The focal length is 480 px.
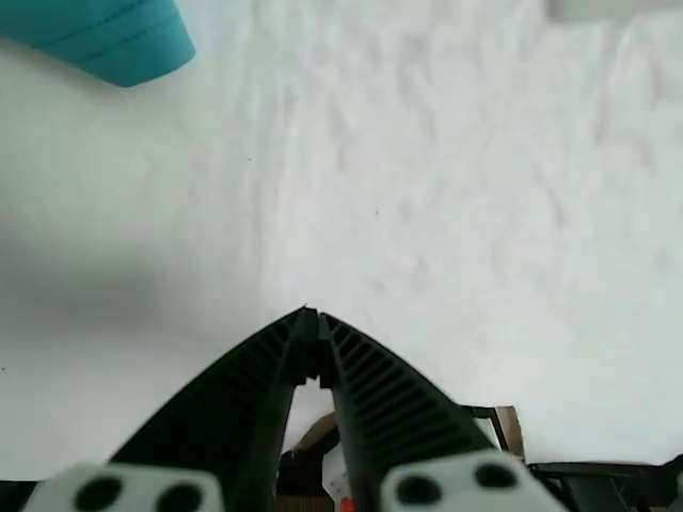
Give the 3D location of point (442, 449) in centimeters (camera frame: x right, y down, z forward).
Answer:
(1.8, 3.4, 8.4)

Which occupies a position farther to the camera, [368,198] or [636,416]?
[636,416]

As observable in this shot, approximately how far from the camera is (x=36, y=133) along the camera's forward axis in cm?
16.9

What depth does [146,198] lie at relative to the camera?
0.184m

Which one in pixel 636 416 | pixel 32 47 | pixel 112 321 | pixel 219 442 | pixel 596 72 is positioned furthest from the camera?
pixel 636 416

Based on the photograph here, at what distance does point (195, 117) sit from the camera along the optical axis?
0.553ft

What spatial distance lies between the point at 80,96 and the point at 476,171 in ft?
0.470

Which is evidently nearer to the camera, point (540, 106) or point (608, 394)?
point (540, 106)

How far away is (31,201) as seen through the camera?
183 mm

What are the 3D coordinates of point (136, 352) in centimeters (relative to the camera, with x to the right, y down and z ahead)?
(-9.6, 4.6, 22.7)

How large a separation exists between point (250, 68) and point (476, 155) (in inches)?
3.44

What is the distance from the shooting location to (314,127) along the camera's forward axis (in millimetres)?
173

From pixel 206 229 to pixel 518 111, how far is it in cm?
12.6

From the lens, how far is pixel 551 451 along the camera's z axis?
0.936ft

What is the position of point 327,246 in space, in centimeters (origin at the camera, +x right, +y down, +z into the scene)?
(-0.6, -0.3, 20.1)

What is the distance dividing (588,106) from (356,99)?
0.084 metres

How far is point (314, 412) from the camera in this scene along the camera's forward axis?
25.8 cm

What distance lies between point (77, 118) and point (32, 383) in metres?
0.142

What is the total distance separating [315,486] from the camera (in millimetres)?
276

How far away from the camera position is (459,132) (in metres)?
0.177

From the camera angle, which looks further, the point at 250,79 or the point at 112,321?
the point at 112,321

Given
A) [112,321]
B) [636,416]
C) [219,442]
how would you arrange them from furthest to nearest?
1. [636,416]
2. [112,321]
3. [219,442]

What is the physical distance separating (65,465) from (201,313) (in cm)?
14.2
